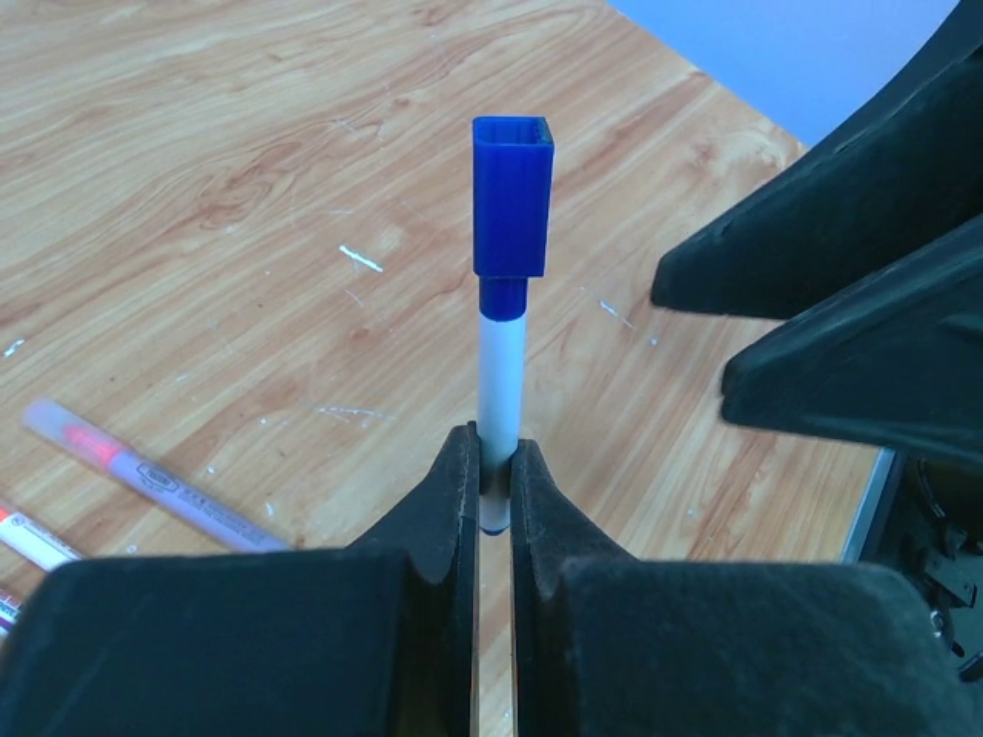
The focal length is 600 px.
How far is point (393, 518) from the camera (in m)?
0.093
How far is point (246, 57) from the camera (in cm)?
37.1
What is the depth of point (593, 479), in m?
0.294
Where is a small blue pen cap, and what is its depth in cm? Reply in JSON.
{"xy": [513, 146], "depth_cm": 8.6}
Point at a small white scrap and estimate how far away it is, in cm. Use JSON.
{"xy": [357, 257], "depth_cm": 32.0}
